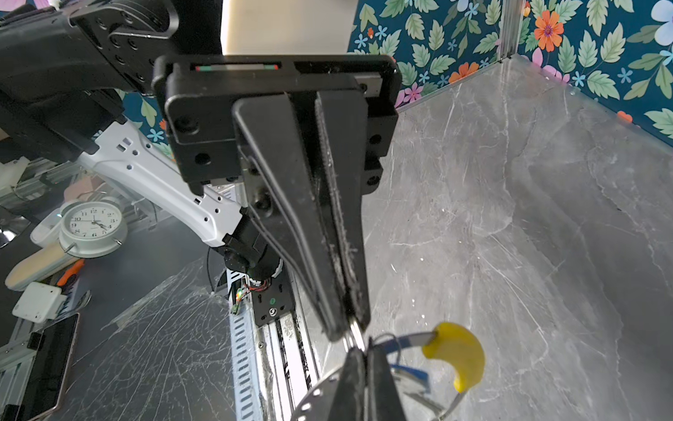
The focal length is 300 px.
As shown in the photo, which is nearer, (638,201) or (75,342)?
(638,201)

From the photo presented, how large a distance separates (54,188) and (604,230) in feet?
4.816

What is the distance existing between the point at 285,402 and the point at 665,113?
80.3cm

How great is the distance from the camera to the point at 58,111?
349 mm

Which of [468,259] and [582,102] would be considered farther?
[582,102]

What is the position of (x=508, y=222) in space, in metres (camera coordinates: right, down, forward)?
(0.304, 0.019, 0.512)

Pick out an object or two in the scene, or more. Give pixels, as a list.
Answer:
- keyring [304, 411]

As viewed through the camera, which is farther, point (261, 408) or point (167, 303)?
point (167, 303)

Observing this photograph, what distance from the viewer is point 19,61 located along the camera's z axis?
0.847 ft

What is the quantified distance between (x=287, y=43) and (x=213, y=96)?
0.036m

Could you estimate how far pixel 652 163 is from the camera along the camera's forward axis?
1.592ft

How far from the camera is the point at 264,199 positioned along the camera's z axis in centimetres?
13.8

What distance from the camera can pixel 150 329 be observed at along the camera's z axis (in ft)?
1.988

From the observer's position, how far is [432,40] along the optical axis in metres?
0.731

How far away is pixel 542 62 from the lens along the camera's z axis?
2.323 feet

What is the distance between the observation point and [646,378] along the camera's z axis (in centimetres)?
35.2

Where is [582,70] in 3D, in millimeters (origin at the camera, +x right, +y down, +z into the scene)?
(554, -296, 614)

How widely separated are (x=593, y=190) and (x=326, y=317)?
23.95 inches
